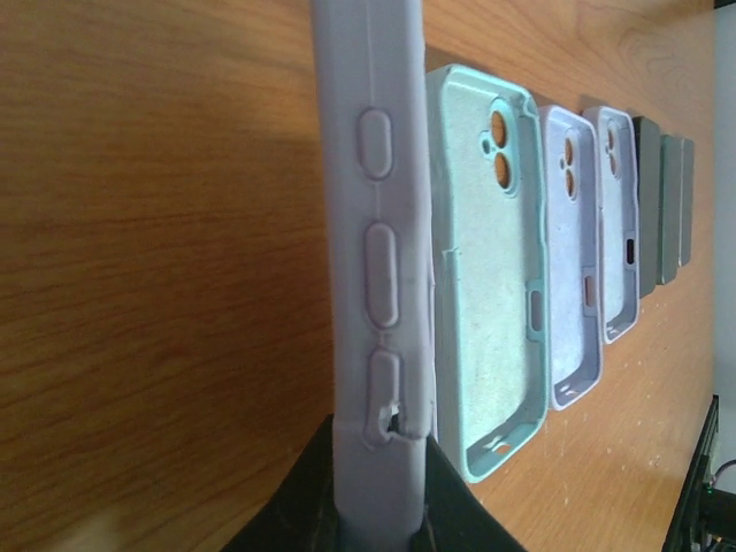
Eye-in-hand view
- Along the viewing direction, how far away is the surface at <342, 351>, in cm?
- 5.4 cm from the camera.
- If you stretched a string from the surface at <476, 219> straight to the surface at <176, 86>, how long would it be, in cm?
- 12.0 cm
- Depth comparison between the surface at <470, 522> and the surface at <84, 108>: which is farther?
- The surface at <84, 108> sits farther back.
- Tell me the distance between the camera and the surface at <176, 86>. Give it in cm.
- About 9.3 cm.
